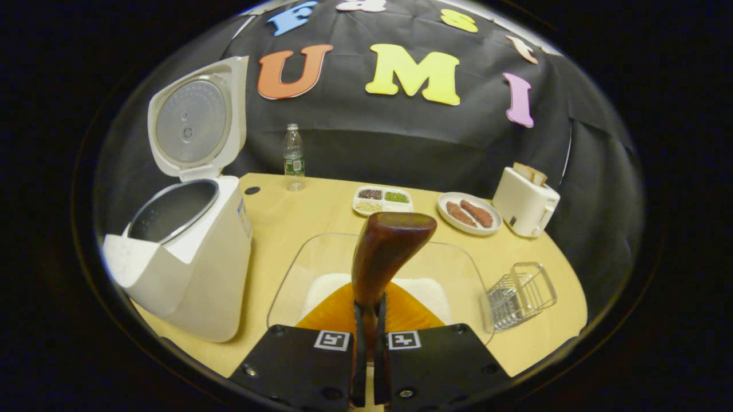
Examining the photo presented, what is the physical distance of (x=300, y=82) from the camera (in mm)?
466

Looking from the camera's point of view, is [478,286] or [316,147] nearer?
[478,286]

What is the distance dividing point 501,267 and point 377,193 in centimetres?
39.7

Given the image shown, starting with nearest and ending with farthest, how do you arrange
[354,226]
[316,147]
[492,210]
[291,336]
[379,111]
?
[291,336] → [354,226] → [492,210] → [379,111] → [316,147]

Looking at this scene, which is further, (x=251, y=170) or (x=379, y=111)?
(x=251, y=170)

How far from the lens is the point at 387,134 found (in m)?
0.578

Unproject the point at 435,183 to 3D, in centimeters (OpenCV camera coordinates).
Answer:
(25.9, -11.7, 65.9)

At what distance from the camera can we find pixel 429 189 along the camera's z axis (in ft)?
2.207

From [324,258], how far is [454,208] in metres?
0.382

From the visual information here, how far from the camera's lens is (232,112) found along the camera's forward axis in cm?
17.3

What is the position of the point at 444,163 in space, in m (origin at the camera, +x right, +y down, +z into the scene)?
(0.285, -0.200, 0.615)

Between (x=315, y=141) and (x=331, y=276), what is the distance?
535 mm

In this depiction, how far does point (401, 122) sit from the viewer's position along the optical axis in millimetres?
558

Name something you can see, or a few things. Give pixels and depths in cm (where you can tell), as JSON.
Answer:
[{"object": "clear glass tray", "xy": [458, 269]}, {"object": "dark brown wooden spoon", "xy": [383, 257], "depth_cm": 7.8}, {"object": "clear plastic bottle", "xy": [294, 157]}, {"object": "small wire-basket chopstick holder", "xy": [521, 294]}]

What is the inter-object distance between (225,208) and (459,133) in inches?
27.91

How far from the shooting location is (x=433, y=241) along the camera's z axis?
0.370m

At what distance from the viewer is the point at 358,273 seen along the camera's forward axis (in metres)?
0.089

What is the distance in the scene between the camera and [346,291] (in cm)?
12.1
